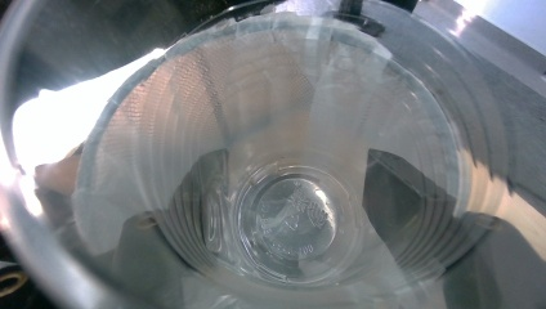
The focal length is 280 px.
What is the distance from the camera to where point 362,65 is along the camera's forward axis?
0.22 meters

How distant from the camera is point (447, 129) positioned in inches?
6.83

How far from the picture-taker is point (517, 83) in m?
1.31

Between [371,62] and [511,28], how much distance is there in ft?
5.50

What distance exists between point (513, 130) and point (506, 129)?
0.085 ft

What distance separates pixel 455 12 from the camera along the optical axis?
1.55 metres

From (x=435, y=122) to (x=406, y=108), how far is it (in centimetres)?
3.0

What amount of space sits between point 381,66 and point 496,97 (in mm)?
1439

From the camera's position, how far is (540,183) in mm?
1057

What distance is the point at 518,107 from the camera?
4.066 feet

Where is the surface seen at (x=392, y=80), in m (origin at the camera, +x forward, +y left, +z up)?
(0.205, -0.088, 0.055)

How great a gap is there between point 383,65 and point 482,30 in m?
1.71

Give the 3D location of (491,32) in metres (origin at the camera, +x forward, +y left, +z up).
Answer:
(1.421, -1.124, 0.627)

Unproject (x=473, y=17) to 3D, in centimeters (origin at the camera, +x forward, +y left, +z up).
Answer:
(146.2, -106.2, 72.7)

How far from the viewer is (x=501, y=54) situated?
4.587ft

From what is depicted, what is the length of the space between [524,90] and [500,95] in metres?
0.12

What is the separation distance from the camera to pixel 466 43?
1447mm

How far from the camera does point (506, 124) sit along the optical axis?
1.20 meters
